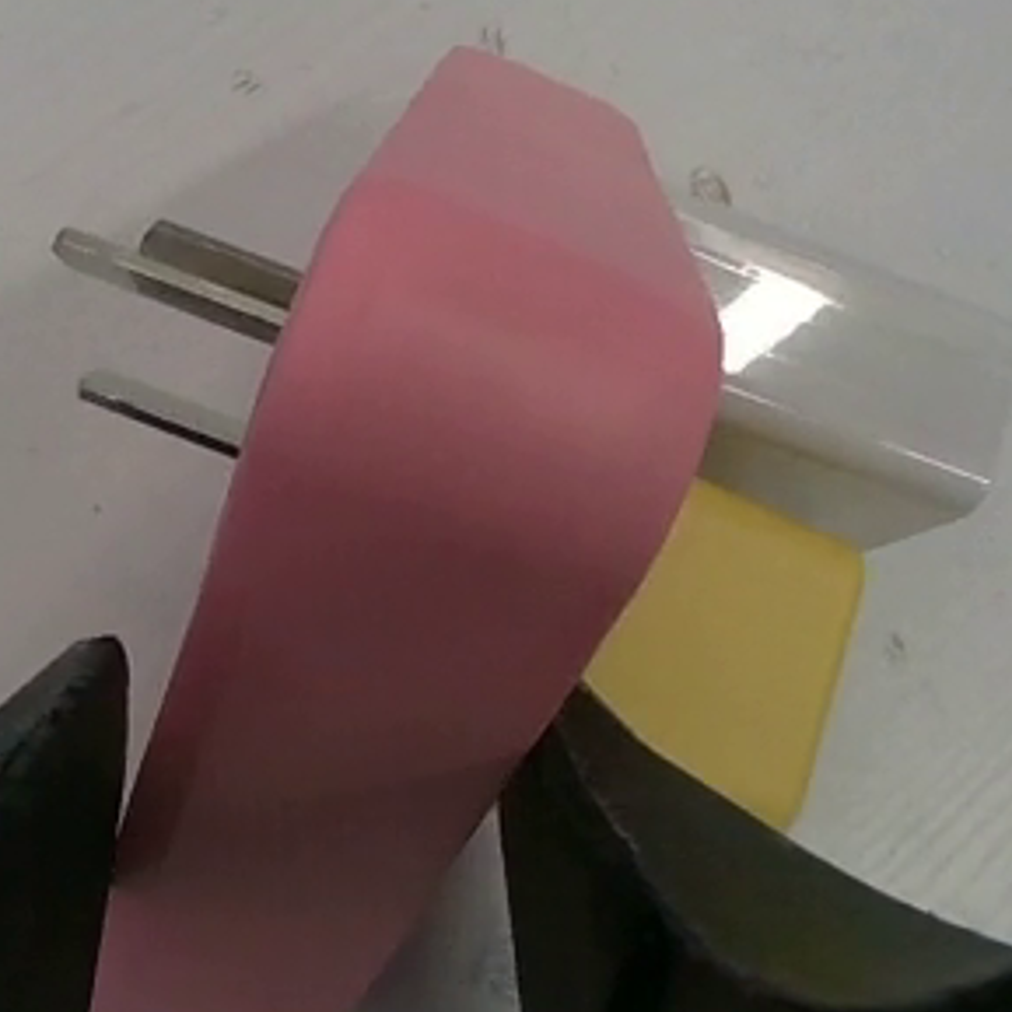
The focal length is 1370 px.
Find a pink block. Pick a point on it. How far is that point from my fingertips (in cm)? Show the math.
Where the fingertips would meet: pixel (315, 657), depth: about 14.8 cm
Pink block: pixel (439, 527), depth: about 9.8 cm
Ahead = object depth - fingertip depth = 9.8 - 14.8 = -5.0 cm
Right of the fingertips: about 1.2 cm
Down from the fingertips: about -1.8 cm
Total distance = sqrt(ahead^2 + right^2 + down^2) = sqrt((-5.0)^2 + 1.2^2 + (-1.8)^2) = 5.4 cm
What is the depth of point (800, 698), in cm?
16.2
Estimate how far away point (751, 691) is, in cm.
16.2
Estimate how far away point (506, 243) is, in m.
0.100
